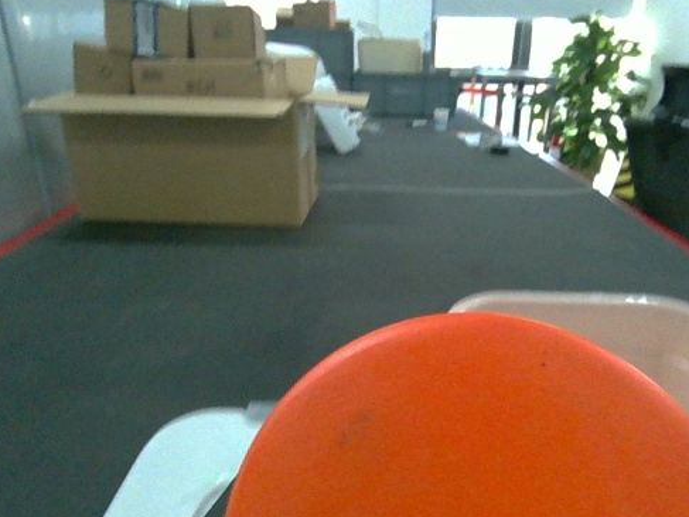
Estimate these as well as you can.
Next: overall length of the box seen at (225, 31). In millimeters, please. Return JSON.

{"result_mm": 141}

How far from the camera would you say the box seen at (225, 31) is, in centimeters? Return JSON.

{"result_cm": 106.6}

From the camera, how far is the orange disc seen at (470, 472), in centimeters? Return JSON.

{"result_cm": 6.6}

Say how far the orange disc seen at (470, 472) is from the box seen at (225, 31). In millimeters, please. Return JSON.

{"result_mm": 1179}

